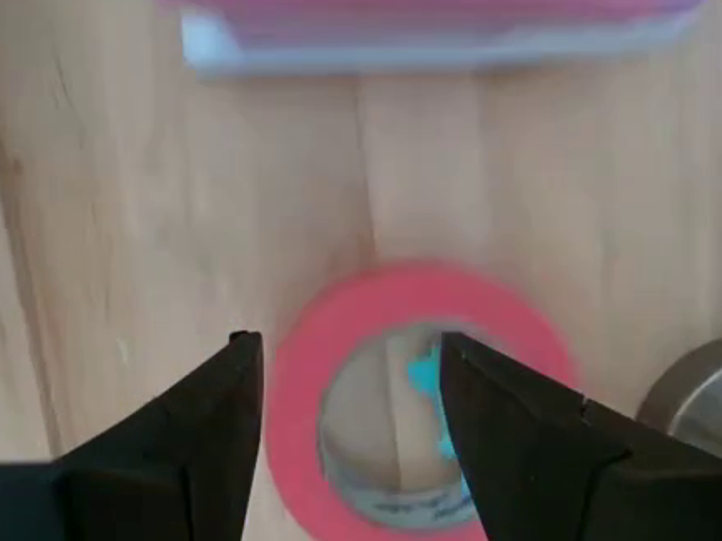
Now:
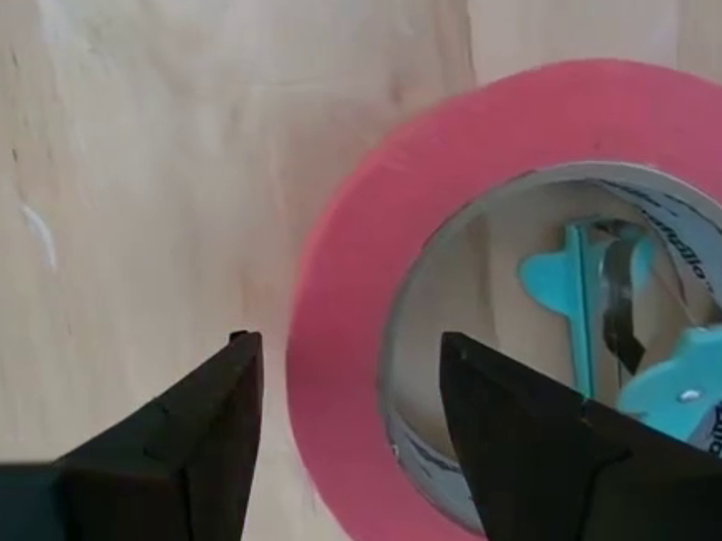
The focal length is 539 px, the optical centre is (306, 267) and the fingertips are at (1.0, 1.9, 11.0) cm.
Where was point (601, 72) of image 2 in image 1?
[442, 266]
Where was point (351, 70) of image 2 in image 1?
[307, 254]
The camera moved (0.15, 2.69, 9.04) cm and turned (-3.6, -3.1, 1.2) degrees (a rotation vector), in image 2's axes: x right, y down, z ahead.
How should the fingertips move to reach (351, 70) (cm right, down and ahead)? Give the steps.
In image 1: (307, 254)
Lens distortion: small
Corrected for the turn = (307, 254) rotated by (3.6, 3.1, -1.2) degrees = (336, 220)
Disparity in y = 220 - 70 = 150 px
Pixels from centre = 220 - 267 = -47 px
Depth = (focal length * move down - pixels from centre * move ahead) / disparity = (539 * 2.69 - (-47) * 9.04) / 150 = (1449.91 - (-424.88)) / 150 = 1874.79 / 150 = 12.5 cm
Right of the camera = (x - centre x) * depth / focal length = (351 - 306) * 12.5 / 539 = 1.0 cm
Down from the camera = (y - centre y) * depth / focal length = (70 - 267) * 12.5 / 539 = -4.6 cm
Offset = (right, down, depth) - fingertips = (1.0, -4.6, 12.5) - (1.0, 1.9, 11.0) = (0.0, -6.5, 1.5) cm
If I closed now, would that point be between the fingertips? no
